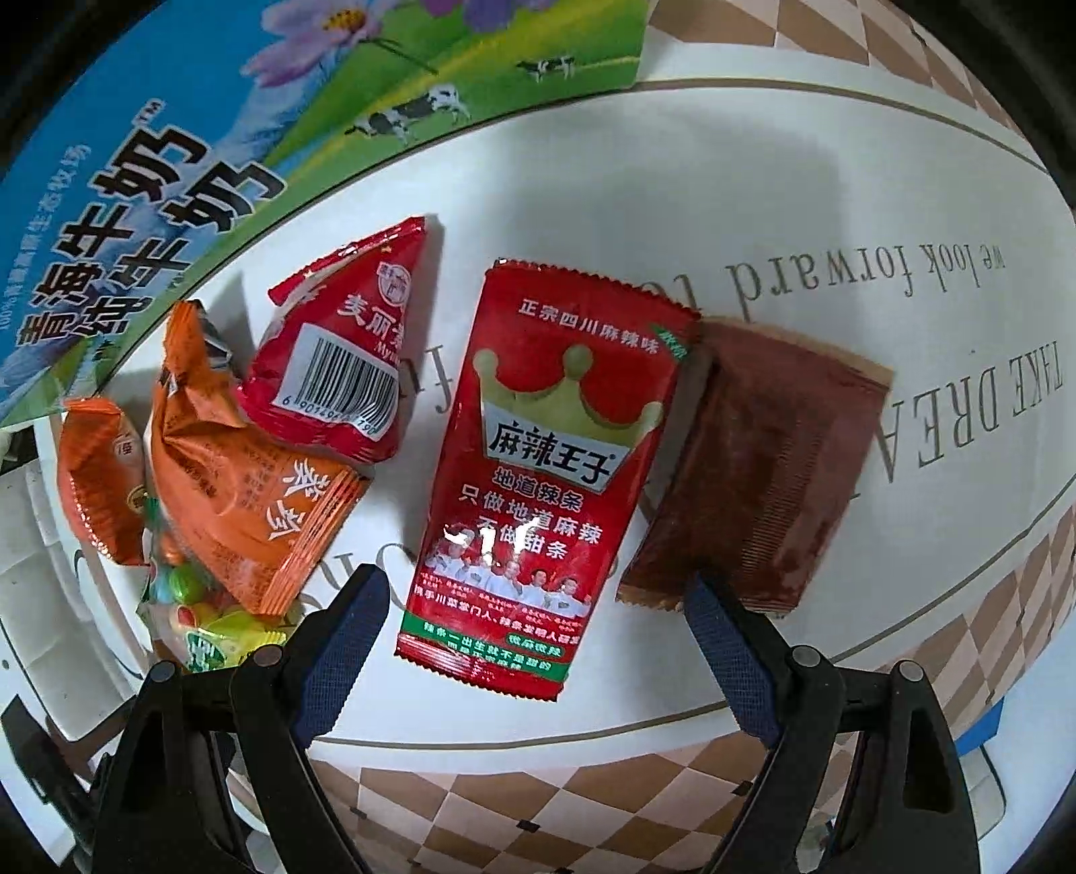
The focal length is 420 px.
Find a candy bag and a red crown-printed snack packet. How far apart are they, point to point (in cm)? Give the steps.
Candy bag: at (202, 606), depth ≈ 12.0 cm
Red crown-printed snack packet: at (539, 471), depth ≈ 10.3 cm
Offset across the image ≈ 14.7 cm
Depth offset = 12.0 - 10.3 = 1.7 cm
Total distance = sqrt(offset across the image^2 + depth offset^2) = sqrt(14.7^2 + 1.7^2) = 14.8 cm
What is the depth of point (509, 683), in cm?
11.9
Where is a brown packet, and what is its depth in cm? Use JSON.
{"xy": [760, 458], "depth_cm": 9.7}
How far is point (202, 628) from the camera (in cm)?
11.5
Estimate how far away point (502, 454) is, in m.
0.103
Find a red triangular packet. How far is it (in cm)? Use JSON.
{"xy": [350, 357], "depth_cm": 9.4}
